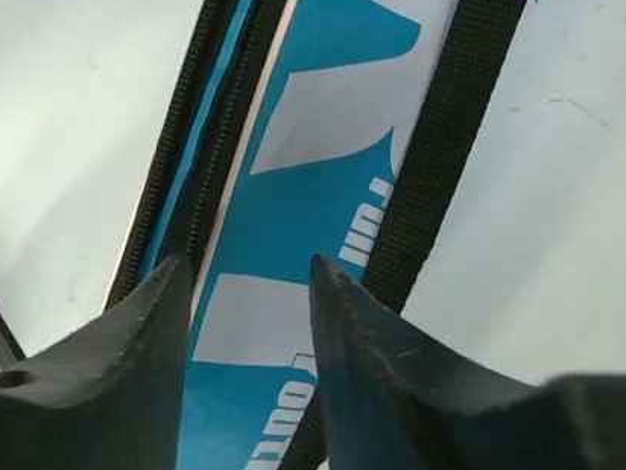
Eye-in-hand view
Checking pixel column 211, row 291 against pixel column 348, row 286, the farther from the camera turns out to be pixel column 211, row 291.
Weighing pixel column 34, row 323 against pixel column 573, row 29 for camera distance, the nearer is pixel column 573, row 29.
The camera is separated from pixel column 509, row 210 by 290mm.
